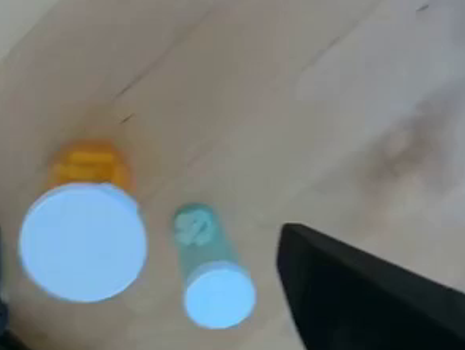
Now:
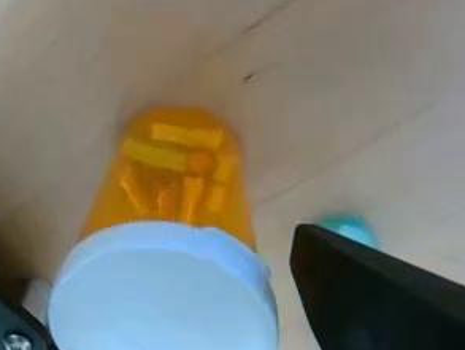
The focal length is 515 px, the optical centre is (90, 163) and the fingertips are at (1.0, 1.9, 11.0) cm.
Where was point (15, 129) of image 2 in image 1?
out of view
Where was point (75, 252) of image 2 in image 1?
[31, 208]
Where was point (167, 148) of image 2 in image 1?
[84, 166]
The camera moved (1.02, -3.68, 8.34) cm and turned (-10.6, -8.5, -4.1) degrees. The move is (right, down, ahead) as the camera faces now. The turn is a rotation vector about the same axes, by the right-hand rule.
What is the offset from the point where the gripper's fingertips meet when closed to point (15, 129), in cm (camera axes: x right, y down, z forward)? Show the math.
Match in image 1: out of view, so can't triangulate
Estimated depth ≈ 16.3 cm
Right of the camera = (x − centre x) × depth ÷ focal length = (15 − 90) × 16.3 ÷ 515 = -2.4 cm
Down from the camera = (y − centre y) × depth ÷ focal length = (129 − 163) × 16.3 ÷ 515 = -1.1 cm
From the fingertips = (right, down, depth) − fingertips = (-2.4, -1.1, 16.3) − (1.0, 1.9, 11.0) = (-3.4, -3.0, 5.3) cm
Between the fingers? no
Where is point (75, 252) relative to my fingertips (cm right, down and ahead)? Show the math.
Match in image 1: (31, 208)
Lens distortion: small
Corrected for the turn = (31, 208) rotated by (10.6, 8.5, 4.1) degrees = (108, 111)
Parallax in y = 111 − 252 = -141 px
Pixels from centre = 111 − 163 = -52 px
Depth = (focal length × move down − pixels from centre × move ahead) ÷ parallax = (515 × (-3.68) − (-52) × 8.34) ÷ (-141) = (-1895.2 − (-433.68)) ÷ (-141) = -1461.52 ÷ (-141) = 10.4 cm
Right of the camera = (x − centre x) × depth ÷ focal length = (75 − 90) × 10.4 ÷ 515 = -0.3 cm
Down from the camera = (y − centre y) × depth ÷ focal length = (252 − 163) × 10.4 ÷ 515 = 1.8 cm
From the fingertips = (right, down, depth) − fingertips = (-0.3, 1.8, 10.4) − (1.0, 1.9, 11.0) = (-1.3, -0.1, -0.6) cm
Between the fingers? yes
